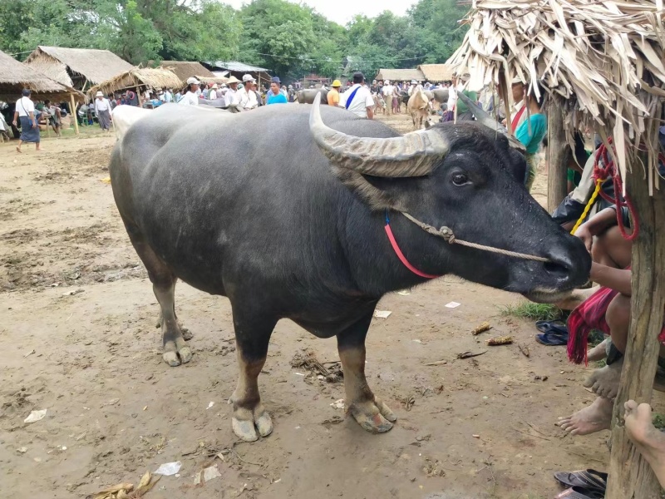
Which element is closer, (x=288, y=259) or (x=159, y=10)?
(x=288, y=259)

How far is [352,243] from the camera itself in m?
2.30

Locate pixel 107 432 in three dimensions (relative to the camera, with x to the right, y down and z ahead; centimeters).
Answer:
(-124, 101, 295)

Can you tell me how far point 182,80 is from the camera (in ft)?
102

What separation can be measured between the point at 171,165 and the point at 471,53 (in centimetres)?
198

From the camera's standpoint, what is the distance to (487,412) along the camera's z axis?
9.62 ft

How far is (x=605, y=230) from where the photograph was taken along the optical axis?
2.42 m

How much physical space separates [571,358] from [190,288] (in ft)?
11.2

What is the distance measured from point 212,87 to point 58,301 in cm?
1889

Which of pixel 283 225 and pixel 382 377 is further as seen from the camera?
pixel 382 377

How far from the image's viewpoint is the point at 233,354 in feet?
12.3

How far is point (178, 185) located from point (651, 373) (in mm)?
2400

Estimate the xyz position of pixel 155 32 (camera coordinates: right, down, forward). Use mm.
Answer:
(-10302, -12618, 30984)

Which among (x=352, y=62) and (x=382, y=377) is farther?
(x=352, y=62)

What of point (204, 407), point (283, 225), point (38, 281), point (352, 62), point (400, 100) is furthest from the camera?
point (352, 62)

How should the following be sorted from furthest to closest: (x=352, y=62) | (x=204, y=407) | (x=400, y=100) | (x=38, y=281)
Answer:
(x=352, y=62) > (x=400, y=100) > (x=38, y=281) > (x=204, y=407)

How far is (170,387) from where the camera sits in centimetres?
338

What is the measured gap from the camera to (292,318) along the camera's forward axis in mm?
2732

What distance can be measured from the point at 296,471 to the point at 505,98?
6.37ft

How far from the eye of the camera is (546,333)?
367cm

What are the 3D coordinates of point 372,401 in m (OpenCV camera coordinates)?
(0.22, 0.83, 2.90)

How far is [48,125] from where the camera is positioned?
1988 centimetres

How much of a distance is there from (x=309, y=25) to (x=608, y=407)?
4933 centimetres
